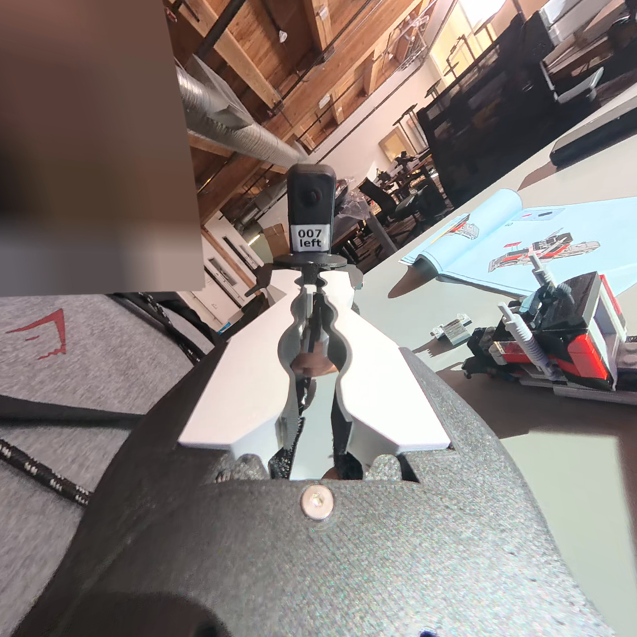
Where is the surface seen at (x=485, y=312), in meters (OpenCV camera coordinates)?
(0.150, -0.005, 0.240)

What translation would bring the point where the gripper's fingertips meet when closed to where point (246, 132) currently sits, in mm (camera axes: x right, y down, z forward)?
(-956, -2437, 3377)

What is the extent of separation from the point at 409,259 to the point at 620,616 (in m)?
0.462

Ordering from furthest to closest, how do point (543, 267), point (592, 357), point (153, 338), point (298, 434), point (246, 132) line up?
point (246, 132) → point (298, 434) → point (153, 338) → point (543, 267) → point (592, 357)

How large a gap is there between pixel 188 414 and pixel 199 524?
29 mm

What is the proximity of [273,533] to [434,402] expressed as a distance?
0.171 ft

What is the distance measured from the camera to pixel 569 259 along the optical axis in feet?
0.724

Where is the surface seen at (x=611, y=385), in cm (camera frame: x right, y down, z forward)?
(12.7, 2.9, 11.6)

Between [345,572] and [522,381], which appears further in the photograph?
[522,381]

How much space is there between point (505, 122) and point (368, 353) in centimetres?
144.2

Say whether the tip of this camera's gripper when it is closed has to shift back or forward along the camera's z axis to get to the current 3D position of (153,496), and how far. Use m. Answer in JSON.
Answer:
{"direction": "back", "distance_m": 0.099}

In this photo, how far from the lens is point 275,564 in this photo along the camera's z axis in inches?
1.69

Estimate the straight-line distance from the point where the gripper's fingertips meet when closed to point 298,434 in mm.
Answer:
194

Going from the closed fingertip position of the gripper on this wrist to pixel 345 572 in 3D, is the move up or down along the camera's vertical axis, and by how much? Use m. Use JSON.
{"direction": "down", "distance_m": 0.055}

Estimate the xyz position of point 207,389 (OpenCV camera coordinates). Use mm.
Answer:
(-32, 20, 77)

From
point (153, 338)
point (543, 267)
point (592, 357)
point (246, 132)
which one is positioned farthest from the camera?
point (246, 132)

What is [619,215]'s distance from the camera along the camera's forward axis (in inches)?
8.72

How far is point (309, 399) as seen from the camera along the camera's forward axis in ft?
1.082

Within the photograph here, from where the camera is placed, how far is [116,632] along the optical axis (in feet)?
0.120

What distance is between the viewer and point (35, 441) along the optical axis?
0.501 ft

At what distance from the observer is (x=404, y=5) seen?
13.911ft

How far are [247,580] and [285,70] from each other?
246.49 inches

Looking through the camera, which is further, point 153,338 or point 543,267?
point 153,338

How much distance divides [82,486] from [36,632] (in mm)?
154

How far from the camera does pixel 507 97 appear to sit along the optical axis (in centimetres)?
102.0

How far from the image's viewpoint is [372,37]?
4414 mm

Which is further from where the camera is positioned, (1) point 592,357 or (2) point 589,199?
(2) point 589,199
